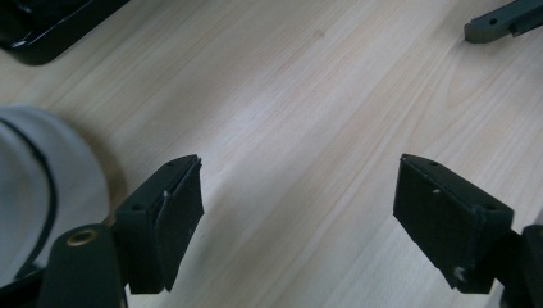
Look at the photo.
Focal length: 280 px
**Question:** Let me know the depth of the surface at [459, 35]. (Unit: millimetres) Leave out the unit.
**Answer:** 167

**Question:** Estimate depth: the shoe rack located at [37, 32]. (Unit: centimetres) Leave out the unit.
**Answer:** 12.7

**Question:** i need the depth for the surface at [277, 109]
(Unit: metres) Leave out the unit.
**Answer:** 0.146

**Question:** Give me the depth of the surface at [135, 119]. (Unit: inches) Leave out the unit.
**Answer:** 5.4

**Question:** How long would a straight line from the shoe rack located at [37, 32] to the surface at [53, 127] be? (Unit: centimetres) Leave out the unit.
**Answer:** 4.8

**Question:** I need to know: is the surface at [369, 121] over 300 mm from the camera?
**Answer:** No.

